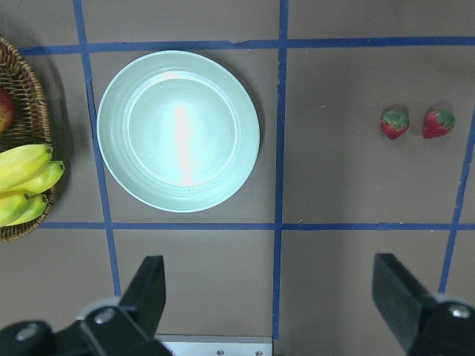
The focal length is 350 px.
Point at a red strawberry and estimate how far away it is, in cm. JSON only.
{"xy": [395, 122], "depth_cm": 40.4}
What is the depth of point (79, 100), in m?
0.44
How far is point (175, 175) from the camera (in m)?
0.46
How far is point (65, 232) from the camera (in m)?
0.50
